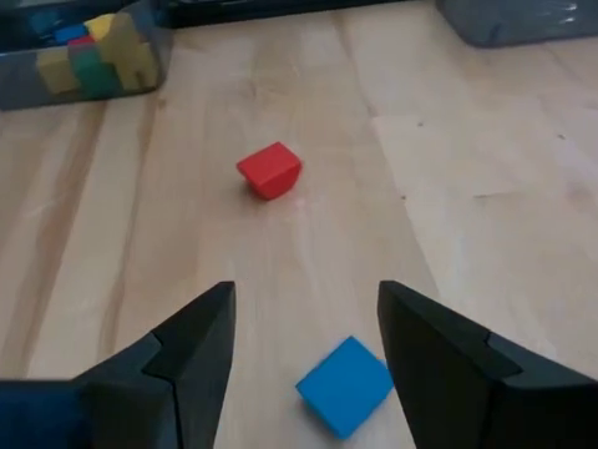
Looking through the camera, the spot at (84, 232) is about 0.28 m away.
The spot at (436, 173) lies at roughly 0.30 m from the camera.
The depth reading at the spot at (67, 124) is 0.36 m.
